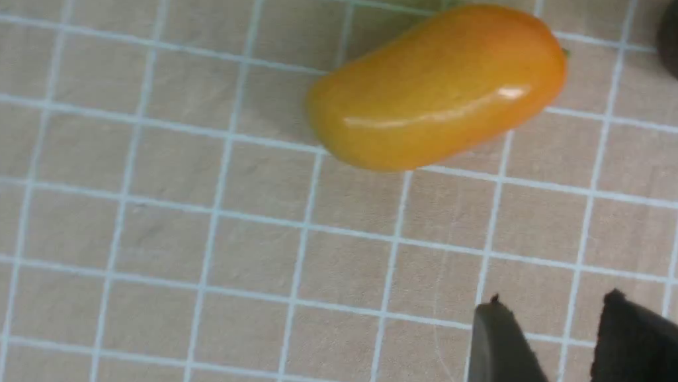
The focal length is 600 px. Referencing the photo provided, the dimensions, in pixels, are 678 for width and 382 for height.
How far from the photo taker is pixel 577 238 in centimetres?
31.7

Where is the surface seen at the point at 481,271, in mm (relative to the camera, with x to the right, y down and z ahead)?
(74, 42, 316)

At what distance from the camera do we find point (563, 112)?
1.045 feet

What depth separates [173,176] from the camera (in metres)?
0.313

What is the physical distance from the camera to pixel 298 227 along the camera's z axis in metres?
0.314

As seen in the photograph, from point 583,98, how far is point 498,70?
79mm

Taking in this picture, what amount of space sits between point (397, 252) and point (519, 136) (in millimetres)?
88

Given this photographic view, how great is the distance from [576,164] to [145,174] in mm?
225

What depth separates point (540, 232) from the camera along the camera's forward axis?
317 mm

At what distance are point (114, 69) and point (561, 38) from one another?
0.234 meters

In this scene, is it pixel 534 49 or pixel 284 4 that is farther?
pixel 284 4

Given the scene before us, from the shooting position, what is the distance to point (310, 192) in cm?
31.5

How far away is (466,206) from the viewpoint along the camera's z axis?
0.316 metres

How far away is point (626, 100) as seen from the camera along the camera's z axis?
31.9cm

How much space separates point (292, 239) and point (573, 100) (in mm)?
163

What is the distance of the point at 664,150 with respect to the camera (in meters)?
0.319

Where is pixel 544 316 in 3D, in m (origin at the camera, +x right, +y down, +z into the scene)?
(0.107, 0.066, 0.316)

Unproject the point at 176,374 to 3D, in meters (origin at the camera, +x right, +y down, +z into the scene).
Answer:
(-0.085, 0.096, 0.312)

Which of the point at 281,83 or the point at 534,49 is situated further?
the point at 281,83

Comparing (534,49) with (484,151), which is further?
(484,151)

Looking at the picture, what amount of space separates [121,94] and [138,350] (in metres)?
0.135
